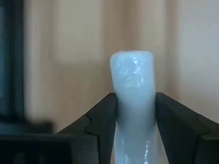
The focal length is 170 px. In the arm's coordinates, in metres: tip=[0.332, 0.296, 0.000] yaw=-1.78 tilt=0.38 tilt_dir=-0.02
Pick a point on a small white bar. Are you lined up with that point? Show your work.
Small white bar: pixel (132, 92)
Going straight down, the gripper lands at: (135, 99)
Offset right in the picture ≈ -0.002 m
Offset up in the picture ≈ 0.006 m
Picture right, in the arm's axes = (cos(yaw), sin(yaw)) = (cos(-1.78), sin(-1.78)) = (-0.208, -0.978)
Picture up, in the arm's axes = (-sin(yaw), cos(yaw)) = (0.978, -0.208)
Move = offset right × picture right + offset up × picture up = -0.002 × (-0.208, -0.978) + 0.006 × (0.978, -0.208) = (0.006, 0.001) m
Goal = tip + move = (0.332, 0.296) + (0.006, 0.001) = (0.338, 0.297) m
Length of the move = √(0.006² + 0.001²) = 0.006 m
Lined up (within 0.02 m)? 0.006 < 0.02, so yes
